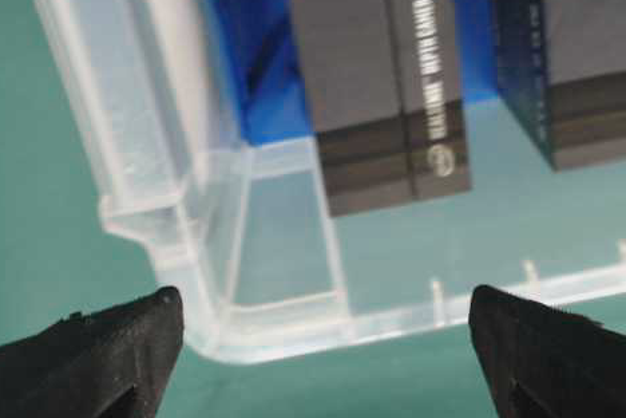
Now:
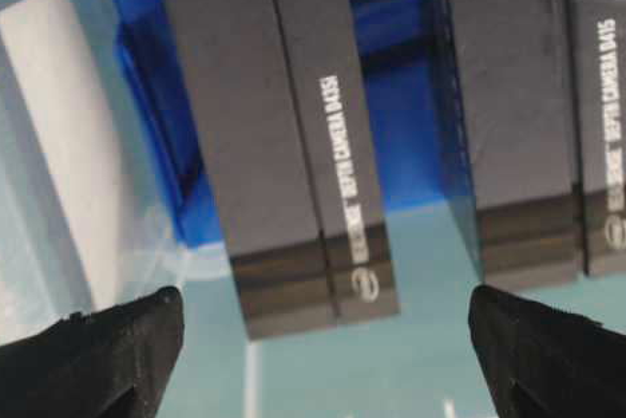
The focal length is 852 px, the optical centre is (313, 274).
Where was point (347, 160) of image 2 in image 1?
[430, 37]
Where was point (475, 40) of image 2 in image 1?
out of view
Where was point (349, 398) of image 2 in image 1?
[431, 263]
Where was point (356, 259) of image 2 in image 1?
[433, 135]
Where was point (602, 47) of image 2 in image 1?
out of view
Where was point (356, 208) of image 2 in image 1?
[436, 85]
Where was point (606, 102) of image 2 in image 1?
out of view
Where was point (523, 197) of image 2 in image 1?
[594, 73]
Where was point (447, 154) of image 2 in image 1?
[509, 44]
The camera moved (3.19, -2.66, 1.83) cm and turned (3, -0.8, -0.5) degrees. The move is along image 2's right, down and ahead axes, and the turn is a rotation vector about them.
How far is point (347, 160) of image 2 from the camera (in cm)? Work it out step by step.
Match in image 1: (430, 37)
Lens distortion: small
Without the rotation = (430, 37) rotated by (-3, 0.8, 0.5) degrees = (442, 85)
Parallax in x = 442 - 347 = 95 px
Pixels from centre = 442 - 313 = 129 px
Depth = (focal length * move right - pixels from centre * move ahead) / parallax = (852 * 3.19 - 129 * 1.83) / 95 = (2717.88 - 236.07) / 95 = 2481.81 / 95 = 26.1 cm
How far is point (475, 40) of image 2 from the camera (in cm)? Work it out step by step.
Match in image 1: out of view, so can't triangulate
Depth by eye ~ 24.4 cm
